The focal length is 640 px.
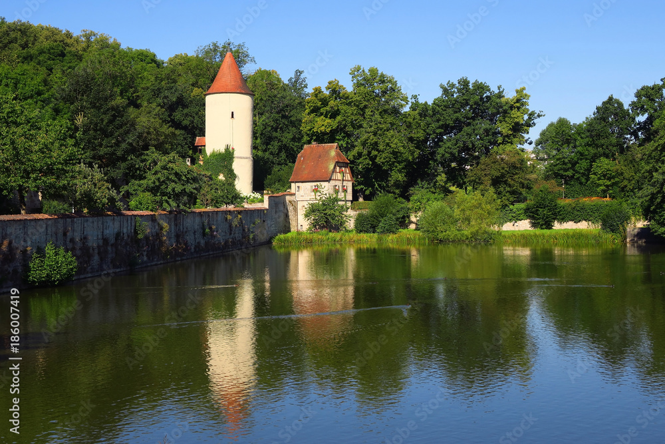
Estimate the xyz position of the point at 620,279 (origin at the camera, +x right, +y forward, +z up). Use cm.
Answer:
(1552, 3434, -311)

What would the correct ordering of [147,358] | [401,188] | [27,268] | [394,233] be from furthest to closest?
[401,188] > [394,233] > [27,268] > [147,358]

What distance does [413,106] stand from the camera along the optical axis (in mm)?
74625

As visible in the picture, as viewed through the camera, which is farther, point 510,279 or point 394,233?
point 394,233

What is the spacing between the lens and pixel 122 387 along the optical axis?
1694 centimetres

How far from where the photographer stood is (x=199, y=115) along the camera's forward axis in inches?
3095

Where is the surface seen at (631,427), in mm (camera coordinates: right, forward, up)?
(6669, 14234, -4570)

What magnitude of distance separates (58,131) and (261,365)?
22.5m

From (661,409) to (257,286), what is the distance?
21.9 m

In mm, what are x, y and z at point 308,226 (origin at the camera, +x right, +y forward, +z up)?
(-2484, 67125, -490)

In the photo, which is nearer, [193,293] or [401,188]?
[193,293]

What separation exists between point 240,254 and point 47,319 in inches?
1071

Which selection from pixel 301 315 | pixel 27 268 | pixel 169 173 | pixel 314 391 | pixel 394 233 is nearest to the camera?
pixel 314 391

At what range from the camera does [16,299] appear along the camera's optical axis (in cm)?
2806

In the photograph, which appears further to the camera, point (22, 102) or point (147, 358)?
point (22, 102)

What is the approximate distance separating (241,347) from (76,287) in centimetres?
1487

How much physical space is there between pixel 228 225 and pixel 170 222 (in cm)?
966

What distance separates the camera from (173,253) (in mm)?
45094

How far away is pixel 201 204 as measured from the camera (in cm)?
5794

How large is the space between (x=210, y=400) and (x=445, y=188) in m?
59.1

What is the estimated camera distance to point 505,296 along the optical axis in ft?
98.2

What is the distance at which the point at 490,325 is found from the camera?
23.8 m

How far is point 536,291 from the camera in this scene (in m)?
31.3
